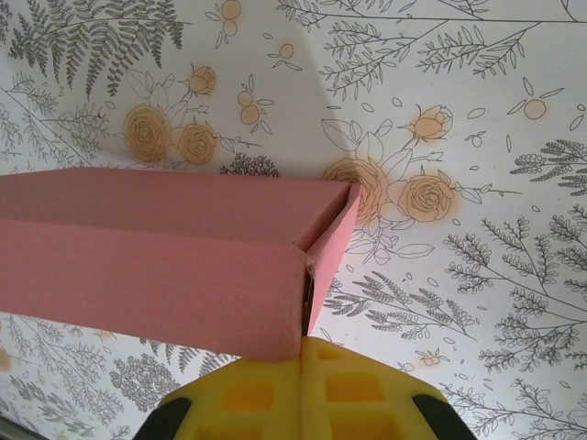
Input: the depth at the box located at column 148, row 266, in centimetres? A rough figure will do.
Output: 9 centimetres
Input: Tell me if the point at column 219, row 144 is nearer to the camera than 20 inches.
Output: yes
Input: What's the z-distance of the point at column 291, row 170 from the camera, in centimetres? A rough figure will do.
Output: 22 centimetres
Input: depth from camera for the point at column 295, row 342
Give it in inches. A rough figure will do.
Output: 3 inches
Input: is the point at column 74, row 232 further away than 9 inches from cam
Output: no
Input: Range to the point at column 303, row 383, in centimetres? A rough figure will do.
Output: 7 centimetres
